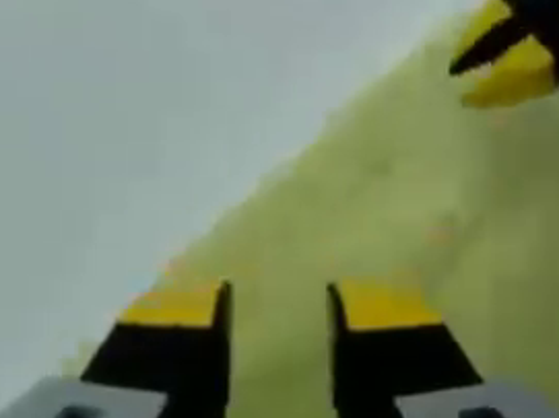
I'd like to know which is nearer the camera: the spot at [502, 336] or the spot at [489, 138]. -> The nearer one is the spot at [502, 336].
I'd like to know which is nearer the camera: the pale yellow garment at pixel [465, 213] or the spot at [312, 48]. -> The nearer one is the pale yellow garment at pixel [465, 213].
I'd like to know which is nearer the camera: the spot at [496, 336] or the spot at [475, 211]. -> The nearer one is the spot at [496, 336].
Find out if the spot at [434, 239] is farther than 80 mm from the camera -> Yes.
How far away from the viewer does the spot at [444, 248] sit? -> 192 mm from the camera.
